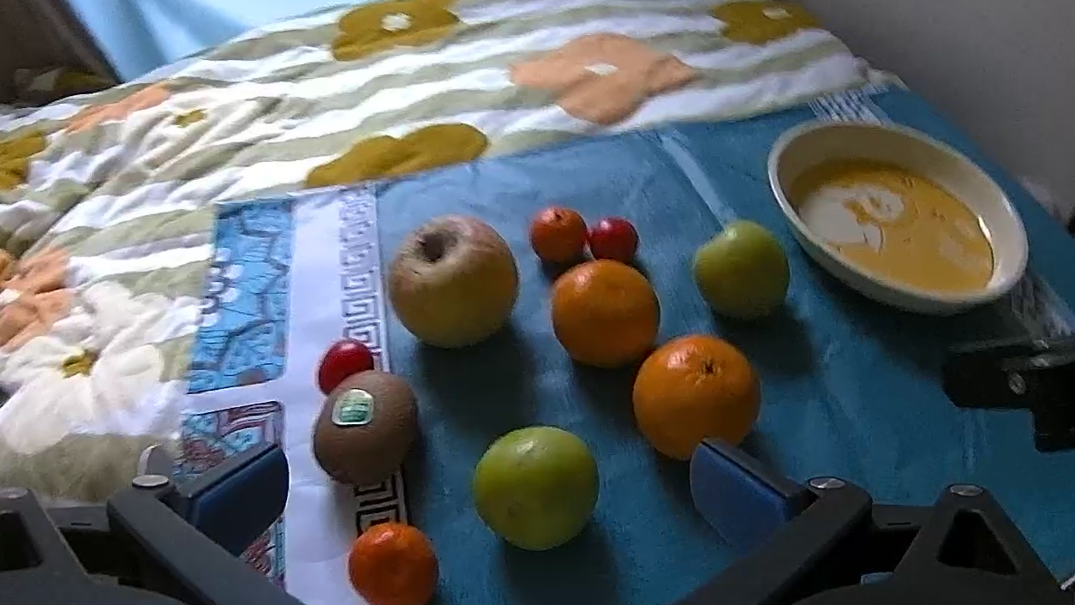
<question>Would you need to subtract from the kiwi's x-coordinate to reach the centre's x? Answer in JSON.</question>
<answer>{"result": "no"}</answer>
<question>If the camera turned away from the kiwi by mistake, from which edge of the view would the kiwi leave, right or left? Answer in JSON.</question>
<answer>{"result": "left"}</answer>
